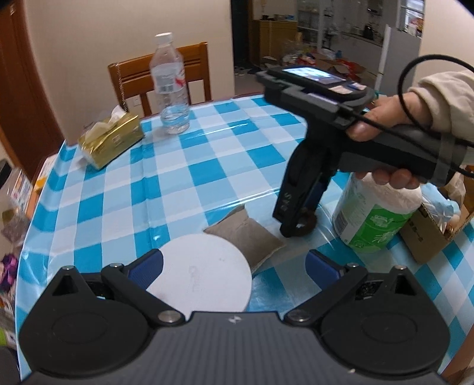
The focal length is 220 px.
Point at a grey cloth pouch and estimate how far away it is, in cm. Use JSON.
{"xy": [254, 241], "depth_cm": 26.6}
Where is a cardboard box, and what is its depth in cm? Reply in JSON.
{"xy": [422, 234], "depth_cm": 21.8}
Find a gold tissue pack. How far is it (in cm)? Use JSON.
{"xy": [111, 136], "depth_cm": 38.8}
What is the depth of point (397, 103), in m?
0.132
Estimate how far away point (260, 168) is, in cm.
37.7
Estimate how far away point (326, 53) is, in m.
2.835
